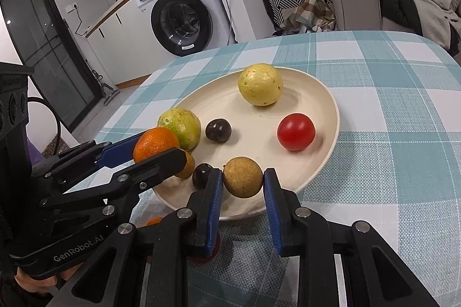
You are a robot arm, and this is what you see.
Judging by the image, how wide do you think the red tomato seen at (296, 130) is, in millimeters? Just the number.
31
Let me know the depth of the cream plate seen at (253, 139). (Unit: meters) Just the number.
0.197
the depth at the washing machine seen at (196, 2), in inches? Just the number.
38.4
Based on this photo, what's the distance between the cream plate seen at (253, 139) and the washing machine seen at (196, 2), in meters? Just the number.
1.118
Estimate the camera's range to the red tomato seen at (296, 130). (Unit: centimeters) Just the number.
15.2
